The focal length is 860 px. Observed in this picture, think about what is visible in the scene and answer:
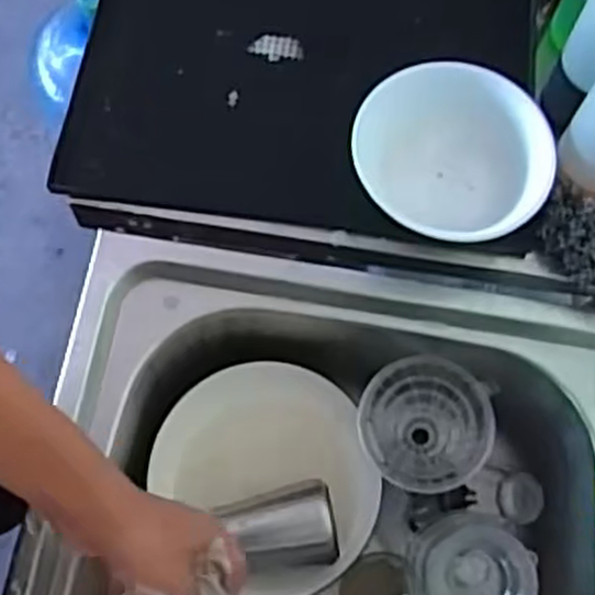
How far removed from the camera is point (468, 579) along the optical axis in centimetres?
68.1

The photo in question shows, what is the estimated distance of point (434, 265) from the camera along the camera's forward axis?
72.5 centimetres

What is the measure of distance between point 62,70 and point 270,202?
2.270 ft

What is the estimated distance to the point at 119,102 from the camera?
73.8 centimetres

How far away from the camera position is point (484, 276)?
0.728 metres

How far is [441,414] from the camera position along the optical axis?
2.664 feet

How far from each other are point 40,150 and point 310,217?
1092mm

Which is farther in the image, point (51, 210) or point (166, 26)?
point (51, 210)

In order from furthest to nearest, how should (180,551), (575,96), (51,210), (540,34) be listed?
(51,210)
(540,34)
(575,96)
(180,551)

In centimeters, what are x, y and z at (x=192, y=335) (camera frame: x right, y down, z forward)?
(-9.1, 3.2, 74.3)

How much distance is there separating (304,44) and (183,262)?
9.17 inches

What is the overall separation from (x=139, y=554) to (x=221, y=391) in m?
0.266

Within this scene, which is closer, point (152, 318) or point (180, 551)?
point (180, 551)

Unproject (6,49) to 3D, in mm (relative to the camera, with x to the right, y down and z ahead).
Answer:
(-589, -500, 1710)

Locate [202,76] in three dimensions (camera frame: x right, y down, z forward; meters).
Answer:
(-0.085, -0.198, 0.758)

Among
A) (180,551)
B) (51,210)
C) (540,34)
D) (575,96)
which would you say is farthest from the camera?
(51,210)

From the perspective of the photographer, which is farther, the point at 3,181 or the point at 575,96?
the point at 3,181

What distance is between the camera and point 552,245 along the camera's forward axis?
698mm

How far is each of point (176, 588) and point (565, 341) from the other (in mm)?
375

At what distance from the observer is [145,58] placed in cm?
75.2

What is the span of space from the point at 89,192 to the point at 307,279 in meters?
0.197

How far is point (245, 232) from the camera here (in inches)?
28.45

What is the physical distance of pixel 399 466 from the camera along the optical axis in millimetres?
773
